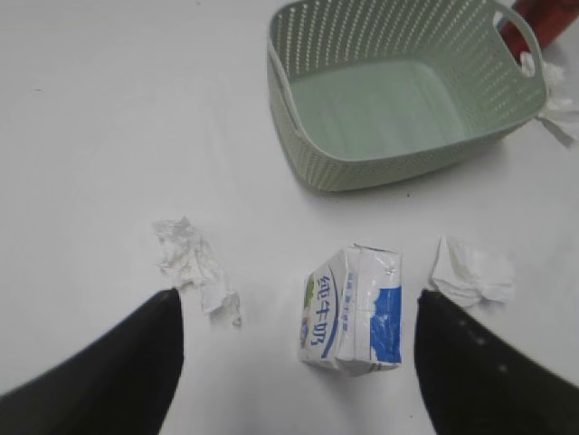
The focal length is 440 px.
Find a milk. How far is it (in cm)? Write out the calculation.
Position in the image: (353, 299)
Edge pixels: (350, 247), (350, 373)
Apparent span = 373 - 247 = 126 px
Actual span ~ 7.2 cm
Distance = focal length * actual span / apparent span = 440 * 7.2 / 126 = 25.1 cm
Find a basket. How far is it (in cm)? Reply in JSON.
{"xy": [391, 90], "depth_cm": 44.1}
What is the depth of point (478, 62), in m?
0.411
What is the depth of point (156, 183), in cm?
37.2
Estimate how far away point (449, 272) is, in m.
0.366
